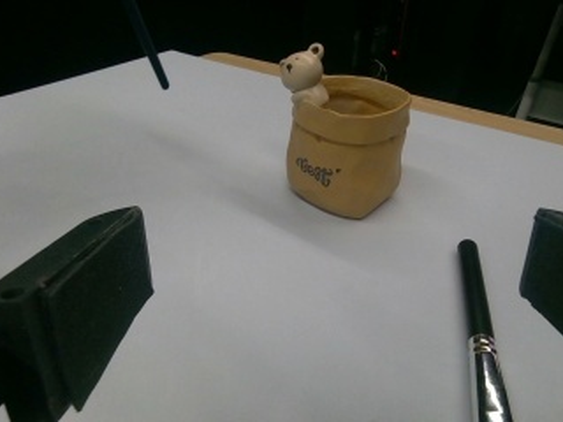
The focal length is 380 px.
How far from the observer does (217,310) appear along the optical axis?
210 mm

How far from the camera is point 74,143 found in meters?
0.378

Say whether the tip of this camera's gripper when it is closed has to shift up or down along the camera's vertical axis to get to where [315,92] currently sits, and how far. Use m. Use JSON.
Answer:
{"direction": "up", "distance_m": 0.082}

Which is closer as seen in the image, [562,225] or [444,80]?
[562,225]

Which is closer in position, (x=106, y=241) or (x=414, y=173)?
(x=106, y=241)

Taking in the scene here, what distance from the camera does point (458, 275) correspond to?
0.718 feet

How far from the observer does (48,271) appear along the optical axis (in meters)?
0.063

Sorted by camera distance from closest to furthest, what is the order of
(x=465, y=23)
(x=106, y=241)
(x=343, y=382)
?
(x=106, y=241)
(x=343, y=382)
(x=465, y=23)

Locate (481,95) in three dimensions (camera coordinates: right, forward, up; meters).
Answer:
(0.853, 1.579, 0.493)

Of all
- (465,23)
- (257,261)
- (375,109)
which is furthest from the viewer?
(465,23)

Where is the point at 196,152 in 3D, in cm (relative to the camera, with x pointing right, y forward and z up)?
(-7.8, 35.7, 5.4)

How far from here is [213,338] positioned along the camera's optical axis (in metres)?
0.195

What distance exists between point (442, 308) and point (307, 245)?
0.293 ft

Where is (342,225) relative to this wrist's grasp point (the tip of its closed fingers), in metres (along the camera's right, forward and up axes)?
(0.027, 0.150, -0.004)

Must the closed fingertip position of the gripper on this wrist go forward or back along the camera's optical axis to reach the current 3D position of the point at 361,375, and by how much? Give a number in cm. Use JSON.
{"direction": "forward", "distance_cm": 6.2}

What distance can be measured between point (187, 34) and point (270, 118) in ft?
3.794

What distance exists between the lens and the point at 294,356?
0.184 m

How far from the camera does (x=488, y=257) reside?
0.750ft

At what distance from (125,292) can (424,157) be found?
30.5 cm

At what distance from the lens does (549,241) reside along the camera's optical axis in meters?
0.075

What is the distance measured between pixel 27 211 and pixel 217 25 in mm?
1320

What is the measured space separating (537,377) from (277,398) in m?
0.119

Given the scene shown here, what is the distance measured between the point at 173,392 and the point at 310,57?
198 millimetres

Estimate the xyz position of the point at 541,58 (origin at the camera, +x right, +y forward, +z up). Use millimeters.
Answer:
(943, 1326, 554)

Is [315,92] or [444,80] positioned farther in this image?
[444,80]

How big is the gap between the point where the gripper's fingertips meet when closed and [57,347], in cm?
7.3

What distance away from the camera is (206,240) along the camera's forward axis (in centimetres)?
25.7
